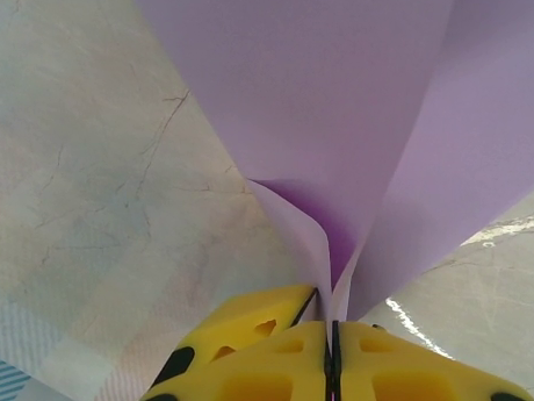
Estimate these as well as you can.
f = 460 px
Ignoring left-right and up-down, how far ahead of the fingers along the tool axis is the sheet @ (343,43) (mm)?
Around 43mm to go.
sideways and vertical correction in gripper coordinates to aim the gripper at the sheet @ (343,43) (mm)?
Go 2mm right and 52mm up.
